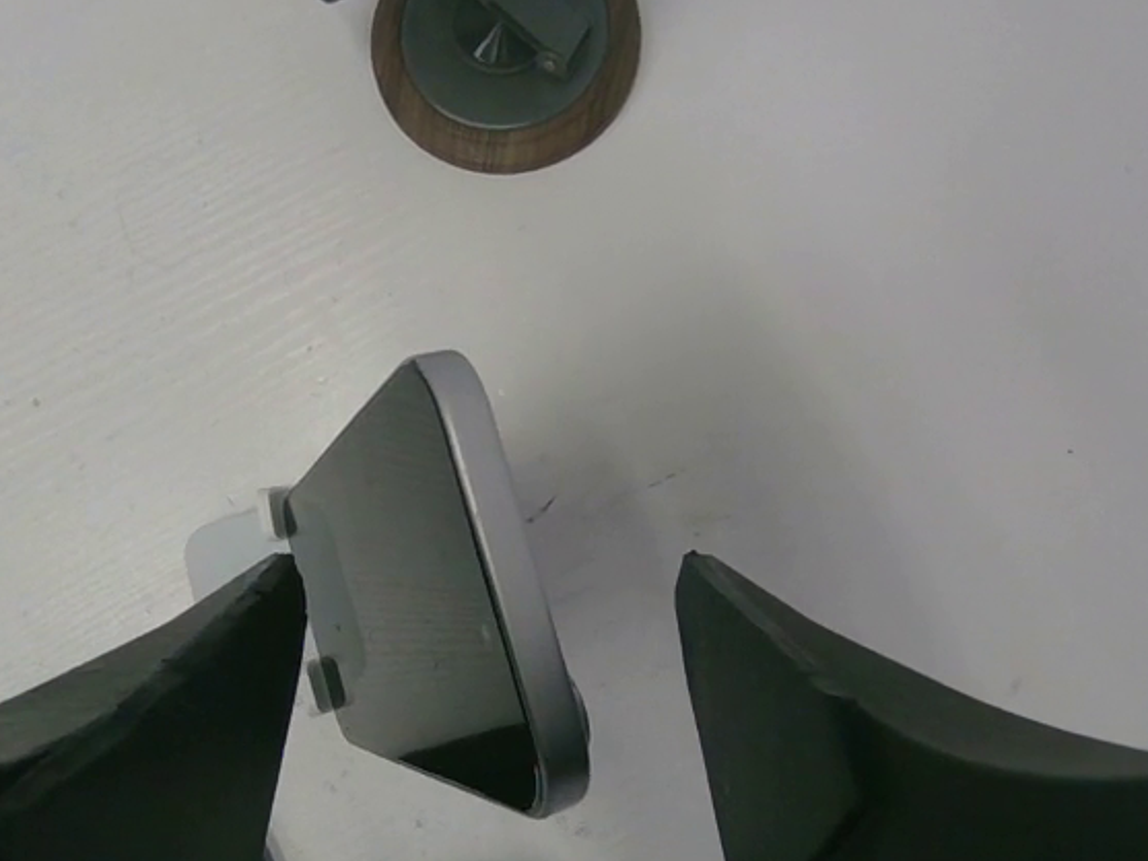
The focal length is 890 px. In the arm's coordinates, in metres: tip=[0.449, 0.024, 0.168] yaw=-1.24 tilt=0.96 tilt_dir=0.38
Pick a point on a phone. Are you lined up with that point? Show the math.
Phone: pixel (442, 666)
Where the gripper would land if lowered straight down: (492, 575)
Error right in the image ≈ -0.009 m
Error up in the image ≈ -0.015 m
Image right, in the arm's axes = (cos(yaw), sin(yaw)) = (cos(-1.24), sin(-1.24)) = (0.325, -0.946)
Image up, in the arm's axes = (-sin(yaw), cos(yaw)) = (0.946, 0.325)
Move = error right · image right + error up · image up = -0.009 · (0.325, -0.946) + (-0.015) · (0.946, 0.325) = (-0.017, 0.004) m
Goal = tip + move = (0.449, 0.024) + (-0.017, 0.004) = (0.432, 0.028) m
Distance to move = √((-0.017)² + 0.004²) = 0.017 m
Lined up (within 0.02 m)? 0.017 < 0.02, so yes
